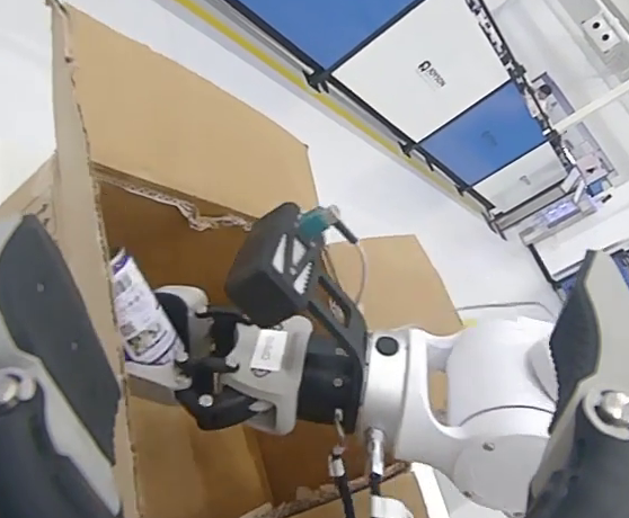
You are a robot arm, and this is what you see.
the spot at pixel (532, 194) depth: 209.8 in
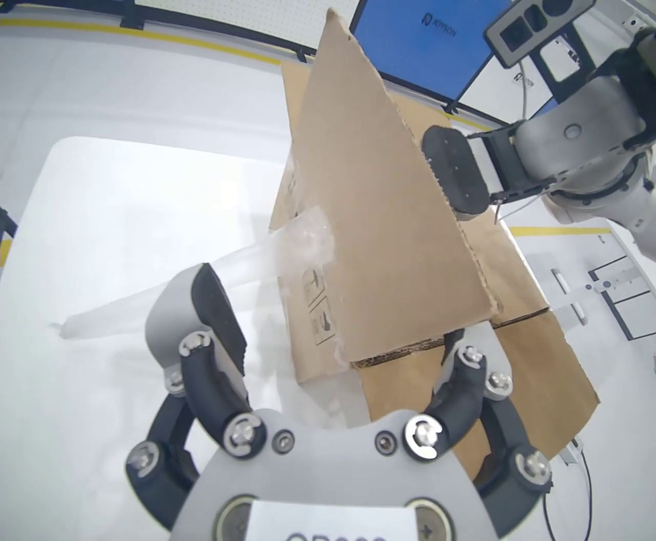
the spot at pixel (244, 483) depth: 2.1 in
